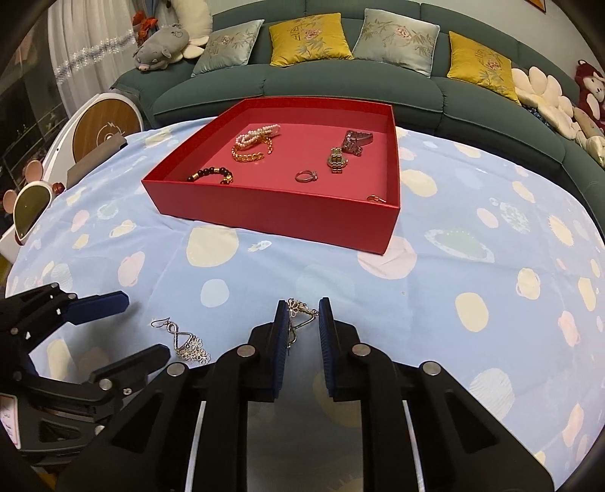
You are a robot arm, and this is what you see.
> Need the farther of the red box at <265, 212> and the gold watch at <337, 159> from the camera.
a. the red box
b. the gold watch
b.
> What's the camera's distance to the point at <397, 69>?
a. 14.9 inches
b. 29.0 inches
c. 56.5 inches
b.
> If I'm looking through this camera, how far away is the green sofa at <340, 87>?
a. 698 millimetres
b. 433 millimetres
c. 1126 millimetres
a.
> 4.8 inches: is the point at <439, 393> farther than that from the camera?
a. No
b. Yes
a.
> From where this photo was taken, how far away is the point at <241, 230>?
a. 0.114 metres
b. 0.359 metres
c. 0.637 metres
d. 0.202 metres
d.
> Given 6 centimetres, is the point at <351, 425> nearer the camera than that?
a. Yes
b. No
b.
